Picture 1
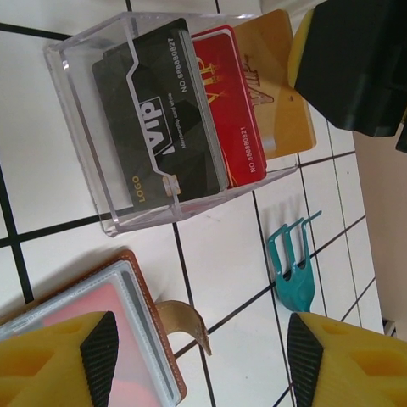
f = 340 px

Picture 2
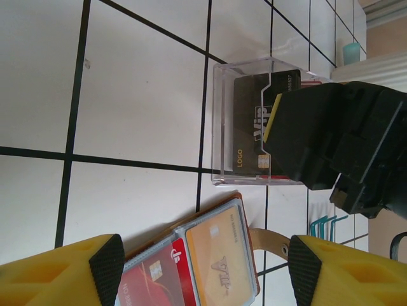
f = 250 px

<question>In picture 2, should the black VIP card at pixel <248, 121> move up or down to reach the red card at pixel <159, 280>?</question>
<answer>Down</answer>
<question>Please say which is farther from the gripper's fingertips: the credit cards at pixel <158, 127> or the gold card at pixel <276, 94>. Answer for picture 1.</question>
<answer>The gold card</answer>
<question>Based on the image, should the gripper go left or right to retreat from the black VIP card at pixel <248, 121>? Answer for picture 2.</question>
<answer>Left</answer>
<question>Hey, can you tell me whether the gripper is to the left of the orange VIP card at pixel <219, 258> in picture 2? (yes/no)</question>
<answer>Yes</answer>
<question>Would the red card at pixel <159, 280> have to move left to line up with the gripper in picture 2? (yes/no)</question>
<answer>No</answer>
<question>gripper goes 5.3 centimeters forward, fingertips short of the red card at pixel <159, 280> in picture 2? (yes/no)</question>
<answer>No</answer>
